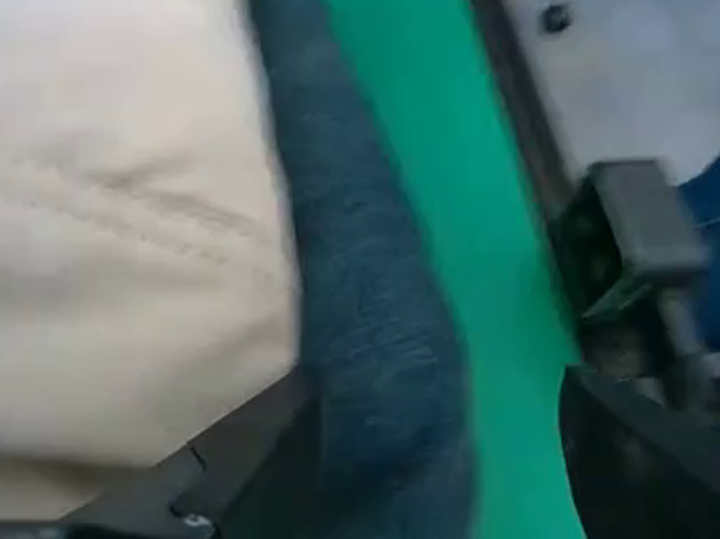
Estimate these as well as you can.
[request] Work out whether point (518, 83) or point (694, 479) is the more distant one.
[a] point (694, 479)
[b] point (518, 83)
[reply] b
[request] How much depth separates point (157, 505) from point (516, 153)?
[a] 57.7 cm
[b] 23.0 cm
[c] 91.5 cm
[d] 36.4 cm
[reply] b
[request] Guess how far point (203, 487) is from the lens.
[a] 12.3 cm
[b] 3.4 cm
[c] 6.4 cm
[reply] c
